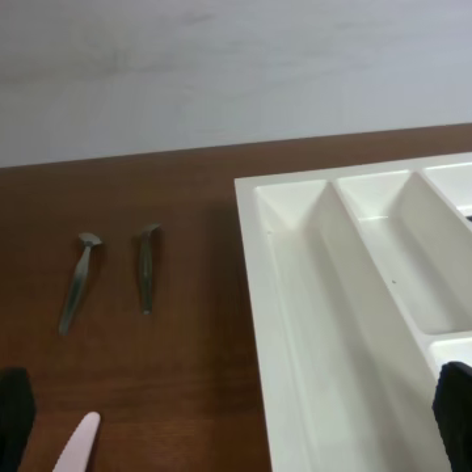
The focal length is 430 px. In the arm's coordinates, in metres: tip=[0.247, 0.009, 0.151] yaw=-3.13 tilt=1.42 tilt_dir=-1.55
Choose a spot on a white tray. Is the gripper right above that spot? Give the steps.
White tray: pixel (388, 279)
Where the gripper would land: below the picture
Gap right in the picture ≈ 0.095 m
Gap up in the picture ≈ 0.164 m
Picture right, in the arm's axes = (cos(yaw), sin(yaw)) = (cos(-3.13), sin(-3.13)) = (-1.000, -0.012)
Picture up, in the arm's axes = (-sin(yaw), cos(yaw)) = (0.012, -1.000)
Move = gap right · picture right + gap up · picture up = 0.095 · (-1.000, -0.012) + 0.164 · (0.012, -1.000) = (-0.093, -0.165) m
Goal = tip + move = (0.247, 0.009) + (-0.093, -0.165) = (0.154, -0.156) m
Length of the move = √((-0.093)² + (-0.165)²) = 0.189 m
Lined up (within 0.02 m)? 0.189 ≥ 0.02, so no
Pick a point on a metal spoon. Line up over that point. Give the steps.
Metal spoon: pixel (88, 237)
Where the gripper would land: below the picture
Gap right in the picture ≈ -0.167 m
Gap up in the picture ≈ 0.300 m
Picture right, in the arm's axes = (cos(yaw), sin(yaw)) = (cos(-3.13), sin(-3.13)) = (-1.000, -0.012)
Picture up, in the arm's axes = (-sin(yaw), cos(yaw)) = (0.012, -1.000)
Move = gap right · picture right + gap up · picture up = -0.167 · (-1.000, -0.012) + 0.300 · (0.012, -1.000) = (0.171, -0.298) m
Goal = tip + move = (0.247, 0.009) + (0.171, -0.298) = (0.418, -0.289) m
Length of the move = √(0.171² + (-0.298)²) = 0.344 m
Lined up to begin with (within 0.02 m)? 0.344 ≥ 0.02, so no
